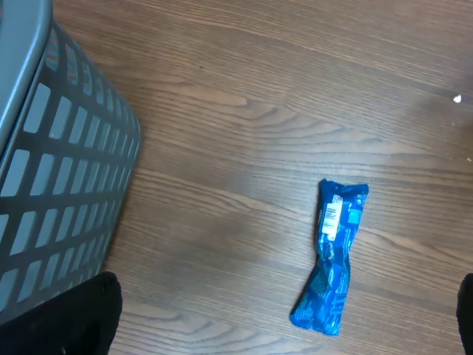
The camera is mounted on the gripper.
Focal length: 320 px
L/R offset to the blue packet at pixel (317, 311) from the tips? Answer in cm.
Right: 3.9 cm
How far ahead of the fingertips, along the approach axis, is the blue packet at pixel (317, 311)? Answer in cm.
20.3 cm
